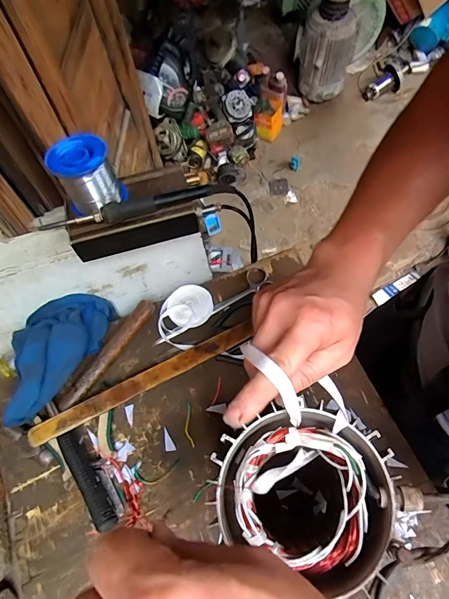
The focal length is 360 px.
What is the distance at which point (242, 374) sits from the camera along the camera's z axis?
1.590 feet

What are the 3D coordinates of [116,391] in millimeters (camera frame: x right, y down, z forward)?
(-131, 115, 449)

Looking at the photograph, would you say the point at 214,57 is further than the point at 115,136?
Yes

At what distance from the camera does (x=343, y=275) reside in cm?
27.7

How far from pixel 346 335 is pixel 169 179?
0.315 meters

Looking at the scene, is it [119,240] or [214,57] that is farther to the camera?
[214,57]

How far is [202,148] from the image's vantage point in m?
1.500

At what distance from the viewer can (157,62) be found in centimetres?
126.7

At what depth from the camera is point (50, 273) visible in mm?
465

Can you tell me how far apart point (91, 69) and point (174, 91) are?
0.594 meters

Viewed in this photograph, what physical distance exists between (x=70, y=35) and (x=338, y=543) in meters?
0.890

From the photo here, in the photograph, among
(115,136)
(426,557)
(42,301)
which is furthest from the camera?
(115,136)

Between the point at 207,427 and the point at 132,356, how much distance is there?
0.145m

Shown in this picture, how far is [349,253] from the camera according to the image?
0.290 m

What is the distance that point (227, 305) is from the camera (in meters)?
0.529

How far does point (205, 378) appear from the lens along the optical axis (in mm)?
484

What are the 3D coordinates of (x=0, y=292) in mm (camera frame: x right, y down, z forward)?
(-269, -5, 460)

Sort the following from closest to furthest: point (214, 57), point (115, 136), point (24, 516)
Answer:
1. point (24, 516)
2. point (115, 136)
3. point (214, 57)

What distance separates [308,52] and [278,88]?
0.560 ft

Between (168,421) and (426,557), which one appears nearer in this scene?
(426,557)

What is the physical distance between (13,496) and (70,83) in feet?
2.337

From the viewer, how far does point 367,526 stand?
0.829 feet

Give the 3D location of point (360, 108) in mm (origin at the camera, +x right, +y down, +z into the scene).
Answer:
(566, -777, 1536)
